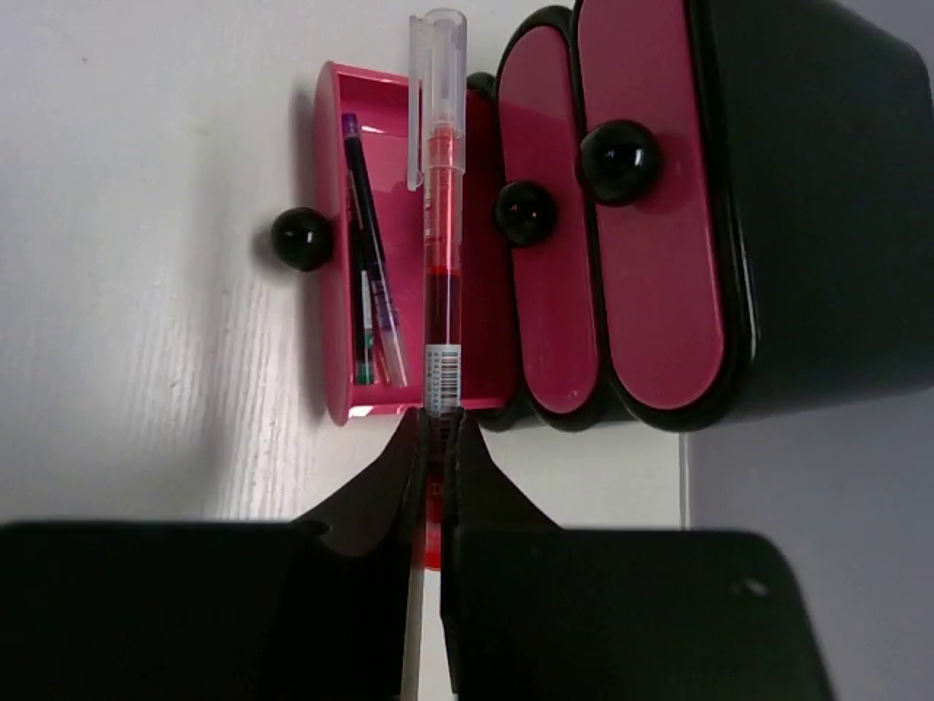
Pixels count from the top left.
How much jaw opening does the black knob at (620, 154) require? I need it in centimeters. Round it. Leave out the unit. 3
